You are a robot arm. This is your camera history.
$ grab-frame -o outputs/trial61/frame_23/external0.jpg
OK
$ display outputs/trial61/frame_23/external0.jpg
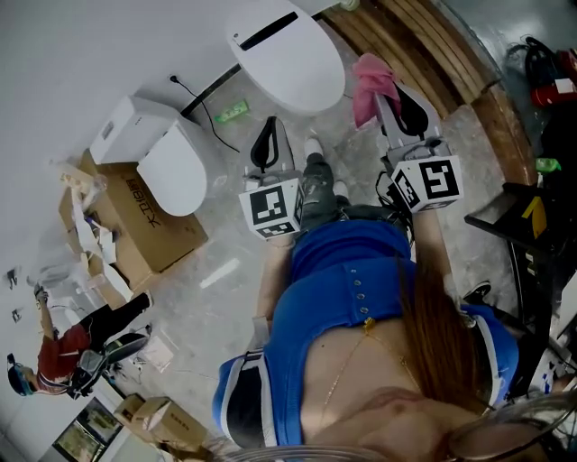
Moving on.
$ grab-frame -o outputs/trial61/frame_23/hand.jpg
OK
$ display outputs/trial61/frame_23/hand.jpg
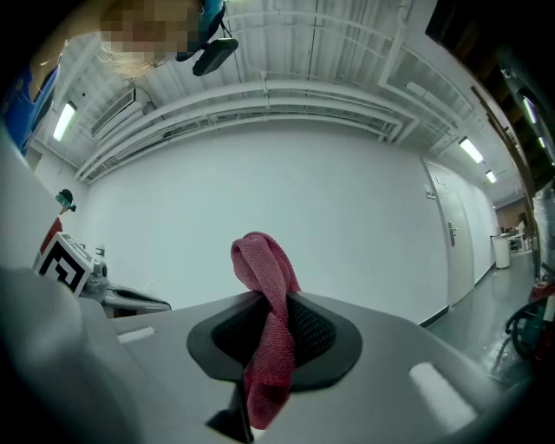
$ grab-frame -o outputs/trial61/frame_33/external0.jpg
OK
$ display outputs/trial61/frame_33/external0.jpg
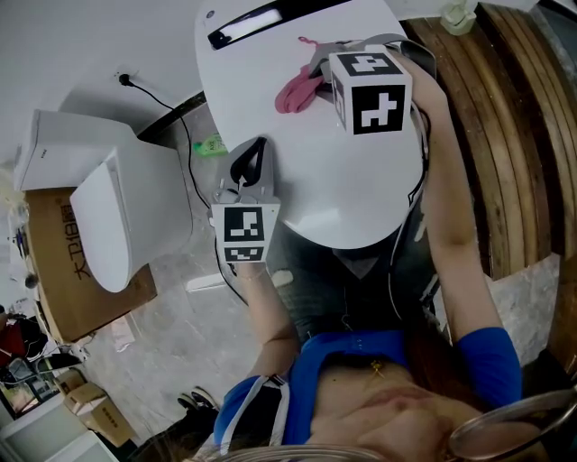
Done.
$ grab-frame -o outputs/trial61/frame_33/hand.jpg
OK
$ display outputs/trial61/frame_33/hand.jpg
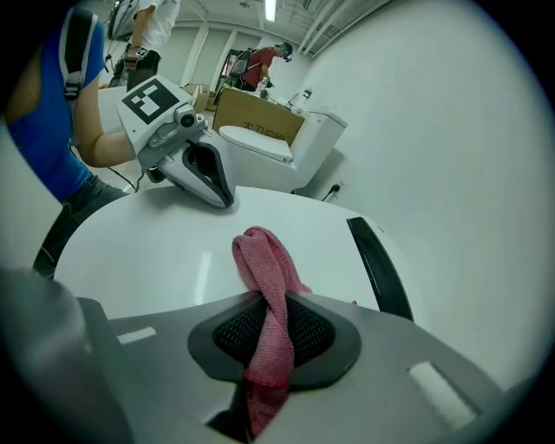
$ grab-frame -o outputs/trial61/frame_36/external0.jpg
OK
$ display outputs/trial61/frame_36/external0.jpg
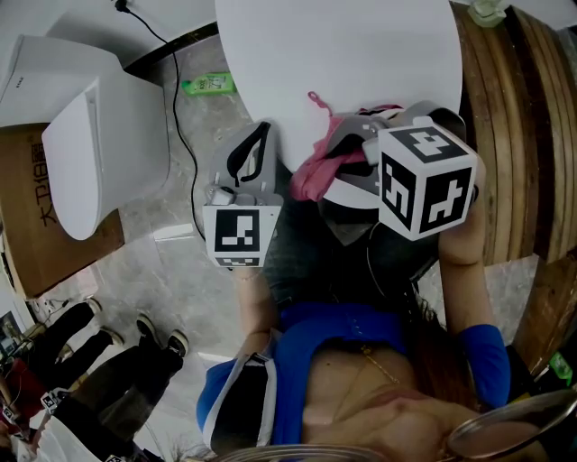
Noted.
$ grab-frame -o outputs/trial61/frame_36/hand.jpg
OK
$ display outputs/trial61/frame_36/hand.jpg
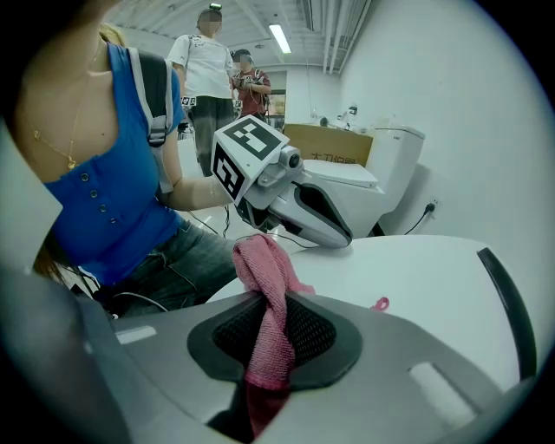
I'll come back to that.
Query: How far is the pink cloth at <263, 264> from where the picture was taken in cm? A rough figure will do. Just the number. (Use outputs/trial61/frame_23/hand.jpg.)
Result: 10
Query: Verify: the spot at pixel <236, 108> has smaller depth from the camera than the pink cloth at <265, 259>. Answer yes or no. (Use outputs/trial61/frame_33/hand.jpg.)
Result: No.
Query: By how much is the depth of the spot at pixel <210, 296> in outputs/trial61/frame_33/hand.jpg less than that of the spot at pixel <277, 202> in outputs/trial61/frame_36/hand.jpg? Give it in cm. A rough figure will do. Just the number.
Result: 5
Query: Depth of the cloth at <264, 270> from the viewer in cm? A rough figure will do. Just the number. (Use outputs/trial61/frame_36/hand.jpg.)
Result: 10
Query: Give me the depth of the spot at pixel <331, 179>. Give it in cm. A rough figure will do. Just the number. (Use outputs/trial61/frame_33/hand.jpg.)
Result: 72
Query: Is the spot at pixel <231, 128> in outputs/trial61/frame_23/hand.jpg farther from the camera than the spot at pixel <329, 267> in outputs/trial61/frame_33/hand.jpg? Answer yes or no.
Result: Yes.
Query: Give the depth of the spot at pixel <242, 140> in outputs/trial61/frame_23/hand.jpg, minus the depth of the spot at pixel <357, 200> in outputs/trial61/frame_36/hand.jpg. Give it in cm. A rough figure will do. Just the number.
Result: 68
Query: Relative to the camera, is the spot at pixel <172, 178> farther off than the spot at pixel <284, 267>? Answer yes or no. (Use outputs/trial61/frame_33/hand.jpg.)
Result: Yes.
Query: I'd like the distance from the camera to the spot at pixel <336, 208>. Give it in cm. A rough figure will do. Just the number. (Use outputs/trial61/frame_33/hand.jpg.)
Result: 28
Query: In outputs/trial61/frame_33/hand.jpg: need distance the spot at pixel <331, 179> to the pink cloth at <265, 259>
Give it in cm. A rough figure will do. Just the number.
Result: 75
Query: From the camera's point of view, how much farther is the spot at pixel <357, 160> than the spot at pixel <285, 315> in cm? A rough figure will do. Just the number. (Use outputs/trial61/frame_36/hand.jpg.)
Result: 76
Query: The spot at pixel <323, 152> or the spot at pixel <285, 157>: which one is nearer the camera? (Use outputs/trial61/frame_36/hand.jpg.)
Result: spot at pixel <285, 157>
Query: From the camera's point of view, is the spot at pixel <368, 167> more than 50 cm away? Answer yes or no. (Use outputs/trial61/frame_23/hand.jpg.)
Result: Yes.
